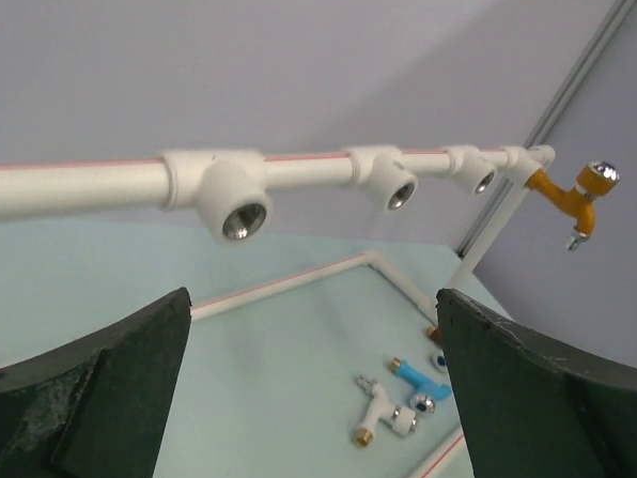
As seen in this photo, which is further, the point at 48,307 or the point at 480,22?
the point at 480,22

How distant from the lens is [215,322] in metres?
0.660

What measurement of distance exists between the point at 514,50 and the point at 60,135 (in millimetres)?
857

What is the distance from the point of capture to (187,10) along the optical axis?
2.011 ft

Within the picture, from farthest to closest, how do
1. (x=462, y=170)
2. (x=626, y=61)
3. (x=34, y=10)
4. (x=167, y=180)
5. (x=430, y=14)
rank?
(x=626, y=61), (x=430, y=14), (x=34, y=10), (x=462, y=170), (x=167, y=180)

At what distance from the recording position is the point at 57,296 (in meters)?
0.604

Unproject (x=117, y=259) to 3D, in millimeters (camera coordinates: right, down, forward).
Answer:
(-342, 35, 704)

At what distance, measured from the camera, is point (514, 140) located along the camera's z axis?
3.303ft

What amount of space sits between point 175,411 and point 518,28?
2.961 ft

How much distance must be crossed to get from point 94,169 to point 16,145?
1.919 feet

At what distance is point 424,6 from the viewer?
0.729m

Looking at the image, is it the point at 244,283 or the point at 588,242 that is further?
the point at 588,242

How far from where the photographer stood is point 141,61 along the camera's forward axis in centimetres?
63.1

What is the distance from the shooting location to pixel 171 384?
130 mm

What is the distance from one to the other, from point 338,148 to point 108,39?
0.433 metres

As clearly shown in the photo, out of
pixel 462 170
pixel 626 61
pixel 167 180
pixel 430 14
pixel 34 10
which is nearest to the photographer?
pixel 167 180

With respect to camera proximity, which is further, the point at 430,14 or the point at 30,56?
the point at 430,14

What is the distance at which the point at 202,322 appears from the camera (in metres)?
0.652

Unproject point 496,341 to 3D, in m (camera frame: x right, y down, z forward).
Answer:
(0.043, 0.025, 0.099)

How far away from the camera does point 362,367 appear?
68.5 centimetres

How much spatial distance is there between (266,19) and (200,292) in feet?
1.483

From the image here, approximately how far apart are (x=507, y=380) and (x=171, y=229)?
2.599 ft

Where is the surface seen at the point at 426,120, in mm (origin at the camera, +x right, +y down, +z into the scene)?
(228, -249, 881)
